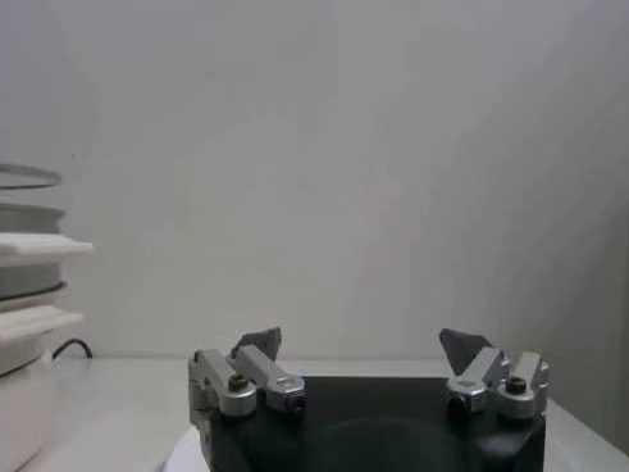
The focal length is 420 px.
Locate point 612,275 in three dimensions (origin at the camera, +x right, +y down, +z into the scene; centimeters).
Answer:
(51.4, 6.7, 68.4)

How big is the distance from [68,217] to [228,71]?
1.155ft

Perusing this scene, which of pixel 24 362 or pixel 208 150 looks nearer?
pixel 24 362

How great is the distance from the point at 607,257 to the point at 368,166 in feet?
1.448

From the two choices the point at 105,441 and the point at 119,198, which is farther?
the point at 119,198

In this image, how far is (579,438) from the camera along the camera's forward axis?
0.404 metres

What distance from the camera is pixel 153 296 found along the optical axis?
703 mm

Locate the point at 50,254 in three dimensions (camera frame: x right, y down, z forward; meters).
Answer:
(-0.204, 0.014, 0.337)

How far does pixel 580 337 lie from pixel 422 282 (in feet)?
0.969

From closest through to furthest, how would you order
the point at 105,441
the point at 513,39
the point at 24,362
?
the point at 24,362, the point at 105,441, the point at 513,39

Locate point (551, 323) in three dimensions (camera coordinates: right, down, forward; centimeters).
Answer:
(40.6, 15.0, 68.8)

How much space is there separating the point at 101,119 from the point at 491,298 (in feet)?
2.313

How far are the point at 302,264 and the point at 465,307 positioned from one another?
0.282m

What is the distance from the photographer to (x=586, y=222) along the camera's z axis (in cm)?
68.2

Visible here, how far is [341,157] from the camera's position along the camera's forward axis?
27.08 inches

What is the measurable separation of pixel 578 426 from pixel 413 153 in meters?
0.443

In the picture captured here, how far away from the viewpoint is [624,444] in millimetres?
694

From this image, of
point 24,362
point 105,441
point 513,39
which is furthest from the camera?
point 513,39

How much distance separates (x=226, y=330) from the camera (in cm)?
70.0

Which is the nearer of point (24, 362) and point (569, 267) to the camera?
point (24, 362)

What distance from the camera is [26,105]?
0.705 meters

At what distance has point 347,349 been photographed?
0.693 m

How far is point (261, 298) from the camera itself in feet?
2.286
